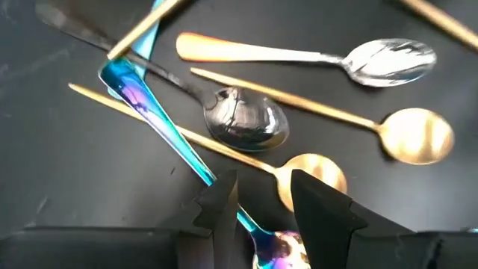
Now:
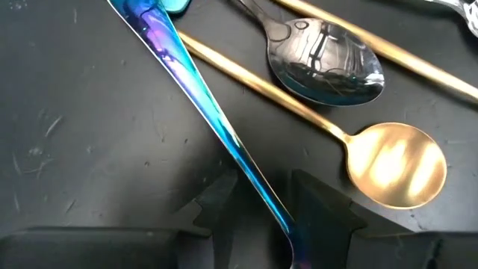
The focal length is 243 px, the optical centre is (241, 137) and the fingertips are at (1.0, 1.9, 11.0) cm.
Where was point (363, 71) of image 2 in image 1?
[264, 124]
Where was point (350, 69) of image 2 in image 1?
[257, 124]
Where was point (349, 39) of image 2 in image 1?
[255, 102]
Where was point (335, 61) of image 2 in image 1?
[246, 119]
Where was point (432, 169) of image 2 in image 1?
[335, 181]
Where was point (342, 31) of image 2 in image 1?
[248, 96]
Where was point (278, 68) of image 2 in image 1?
[213, 130]
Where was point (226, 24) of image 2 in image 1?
[172, 100]
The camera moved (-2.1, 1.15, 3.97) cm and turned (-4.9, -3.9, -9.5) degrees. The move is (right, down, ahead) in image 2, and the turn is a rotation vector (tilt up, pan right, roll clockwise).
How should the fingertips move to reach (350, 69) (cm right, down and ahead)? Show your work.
Match in image 1: (257, 124)
Lens distortion: small
With the camera's turn undone = (257, 124) rotated by (4.9, 3.9, 9.5) degrees = (278, 107)
Parallax in x = 278 - 350 = -72 px
Pixels from centre = 278 - 241 = 37 px
Depth = (focal length * move right - pixels from centre * move ahead) / parallax = (243 * (-2.1) - 37 * 3.97) / (-72) = (-510.3 - 146.89) / (-72) = -657.19 / (-72) = 9.1 cm
Right of the camera = (x - centre x) * depth / focal length = (350 - 241) * 9.1 / 243 = 4.1 cm
Down from the camera = (y - centre y) * depth / focal length = (69 - 137) * 9.1 / 243 = -2.5 cm
Offset = (right, down, depth) - fingertips = (4.1, -2.5, 9.1) - (1.0, 1.9, 11.0) = (3.1, -4.4, -1.9) cm
Between the fingers? no
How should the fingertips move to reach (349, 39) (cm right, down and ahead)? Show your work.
Match in image 1: (255, 102)
Lens distortion: small
With the camera's turn undone = (255, 102) rotated by (4.9, 3.9, 9.5) degrees = (279, 84)
Parallax in x = 279 - 349 = -70 px
Pixels from centre = 279 - 241 = 38 px
Depth = (focal length * move right - pixels from centre * move ahead) / parallax = (243 * (-2.1) - 38 * 3.97) / (-70) = (-510.3 - 150.86) / (-70) = -661.16 / (-70) = 9.4 cm
Right of the camera = (x - centre x) * depth / focal length = (349 - 241) * 9.4 / 243 = 4.2 cm
Down from the camera = (y - centre y) * depth / focal length = (39 - 137) * 9.4 / 243 = -3.8 cm
Offset = (right, down, depth) - fingertips = (4.2, -3.8, 9.4) - (1.0, 1.9, 11.0) = (3.2, -5.7, -1.6) cm
Between the fingers? no
